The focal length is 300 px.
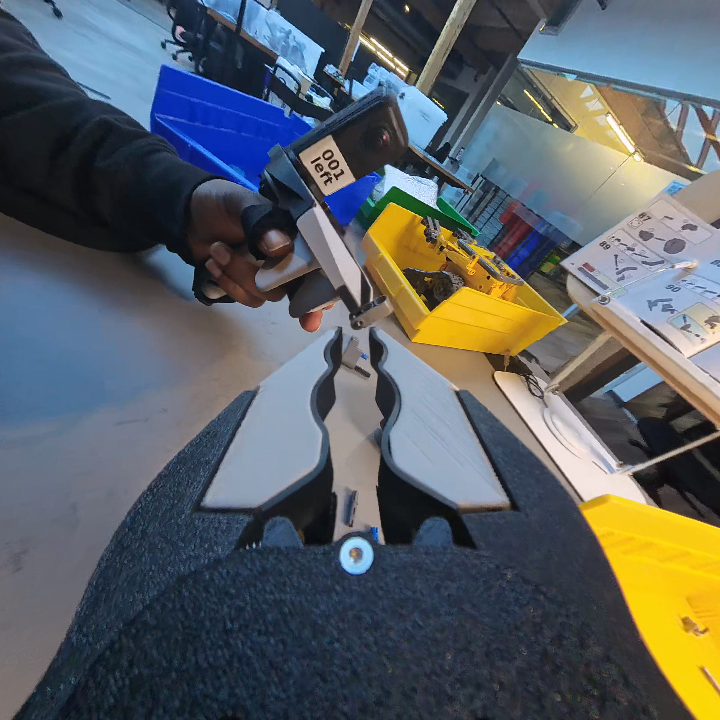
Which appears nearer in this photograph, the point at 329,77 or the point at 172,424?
the point at 172,424

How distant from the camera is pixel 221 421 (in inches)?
3.29

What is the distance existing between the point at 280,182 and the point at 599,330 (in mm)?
5329

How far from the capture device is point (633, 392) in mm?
3049

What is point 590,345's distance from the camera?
0.415 meters

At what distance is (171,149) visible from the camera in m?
0.259

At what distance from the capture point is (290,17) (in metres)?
4.712

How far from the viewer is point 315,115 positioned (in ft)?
6.308

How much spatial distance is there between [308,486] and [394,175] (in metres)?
0.781

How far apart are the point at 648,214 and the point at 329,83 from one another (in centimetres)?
634.5

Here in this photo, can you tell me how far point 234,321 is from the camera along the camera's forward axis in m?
0.274

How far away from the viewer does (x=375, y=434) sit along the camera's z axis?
26.4 cm

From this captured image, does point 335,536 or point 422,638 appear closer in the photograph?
point 422,638

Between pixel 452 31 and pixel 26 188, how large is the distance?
6156mm

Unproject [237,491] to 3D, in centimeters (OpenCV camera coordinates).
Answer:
(-2.7, 2.9, 6.6)

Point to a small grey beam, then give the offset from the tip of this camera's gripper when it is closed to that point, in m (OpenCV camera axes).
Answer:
(370, 310), offset (0.005, -0.010, -0.001)

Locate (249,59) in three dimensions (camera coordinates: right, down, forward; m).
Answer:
(-0.814, -2.215, 2.226)

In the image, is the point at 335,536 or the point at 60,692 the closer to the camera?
the point at 60,692
